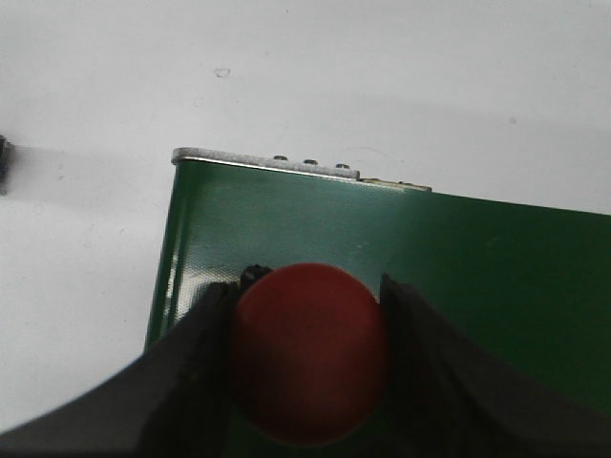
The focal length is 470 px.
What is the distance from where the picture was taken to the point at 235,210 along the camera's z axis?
0.643 feet

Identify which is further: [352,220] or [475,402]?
[352,220]

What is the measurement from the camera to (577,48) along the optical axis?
312 millimetres

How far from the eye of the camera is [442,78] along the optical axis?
297mm

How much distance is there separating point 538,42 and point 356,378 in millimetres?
289

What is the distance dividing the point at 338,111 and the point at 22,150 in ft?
0.59

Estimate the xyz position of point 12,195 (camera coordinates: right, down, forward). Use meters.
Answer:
(-0.158, -0.007, 0.254)

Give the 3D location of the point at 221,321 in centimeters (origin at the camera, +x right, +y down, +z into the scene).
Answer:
(-1.9, 2.5, 10.6)

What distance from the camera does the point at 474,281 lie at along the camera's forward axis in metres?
0.20

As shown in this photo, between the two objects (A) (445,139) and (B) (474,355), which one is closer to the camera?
(B) (474,355)

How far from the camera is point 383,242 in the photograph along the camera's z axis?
200 mm

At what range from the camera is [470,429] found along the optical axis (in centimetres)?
7.2

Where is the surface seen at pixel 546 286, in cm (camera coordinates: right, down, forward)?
(10.4, 3.4, 20.4)

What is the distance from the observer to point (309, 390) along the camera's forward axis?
0.340 feet

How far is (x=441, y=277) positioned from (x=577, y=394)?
0.07 m

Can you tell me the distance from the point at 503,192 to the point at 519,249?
8.8 centimetres

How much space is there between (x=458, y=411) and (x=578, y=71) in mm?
304

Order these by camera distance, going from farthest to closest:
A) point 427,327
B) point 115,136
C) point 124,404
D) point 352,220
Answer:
1. point 115,136
2. point 352,220
3. point 427,327
4. point 124,404

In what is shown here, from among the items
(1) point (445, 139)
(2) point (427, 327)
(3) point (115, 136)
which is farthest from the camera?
(1) point (445, 139)

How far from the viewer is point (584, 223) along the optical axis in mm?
210

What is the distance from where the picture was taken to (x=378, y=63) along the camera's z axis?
29.4 cm

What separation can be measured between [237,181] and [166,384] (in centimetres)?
13.1
